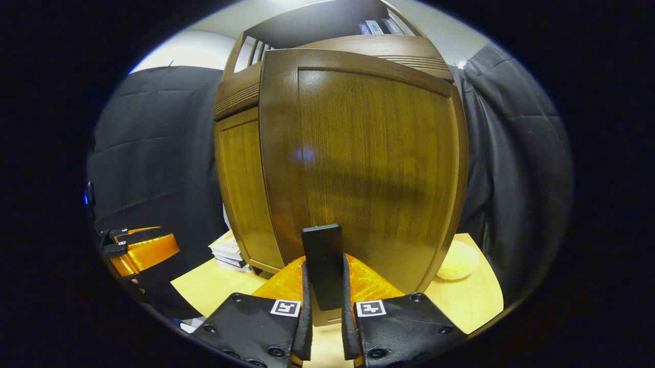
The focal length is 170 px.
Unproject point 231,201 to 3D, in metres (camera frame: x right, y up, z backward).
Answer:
(-0.273, -0.042, -0.402)

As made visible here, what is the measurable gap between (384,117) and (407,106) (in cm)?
2.8

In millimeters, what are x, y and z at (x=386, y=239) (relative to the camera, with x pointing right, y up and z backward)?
(61, -62, -159)

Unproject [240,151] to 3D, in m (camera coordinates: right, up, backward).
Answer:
(-0.208, 0.099, -0.339)

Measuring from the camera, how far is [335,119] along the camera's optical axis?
129 millimetres

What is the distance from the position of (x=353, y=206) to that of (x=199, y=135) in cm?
113.9

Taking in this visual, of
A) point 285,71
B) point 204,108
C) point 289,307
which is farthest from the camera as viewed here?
point 204,108

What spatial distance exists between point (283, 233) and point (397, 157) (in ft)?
0.436

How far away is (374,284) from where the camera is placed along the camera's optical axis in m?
0.086

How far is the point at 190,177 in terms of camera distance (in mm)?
767

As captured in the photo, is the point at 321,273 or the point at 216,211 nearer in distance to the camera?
the point at 321,273

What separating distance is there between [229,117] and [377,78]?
0.377 meters

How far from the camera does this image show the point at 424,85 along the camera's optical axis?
110 millimetres

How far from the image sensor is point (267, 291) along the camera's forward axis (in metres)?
0.077

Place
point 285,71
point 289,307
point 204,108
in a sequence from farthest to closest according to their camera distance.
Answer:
1. point 204,108
2. point 285,71
3. point 289,307

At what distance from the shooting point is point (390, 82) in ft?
0.375

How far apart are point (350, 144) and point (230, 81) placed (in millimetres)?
439

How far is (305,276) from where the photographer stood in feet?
0.334

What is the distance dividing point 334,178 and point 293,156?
0.136 feet

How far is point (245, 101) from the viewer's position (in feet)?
0.955

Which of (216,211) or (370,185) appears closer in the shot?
(370,185)

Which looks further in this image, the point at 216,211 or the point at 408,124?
the point at 216,211

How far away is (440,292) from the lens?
0.329 m
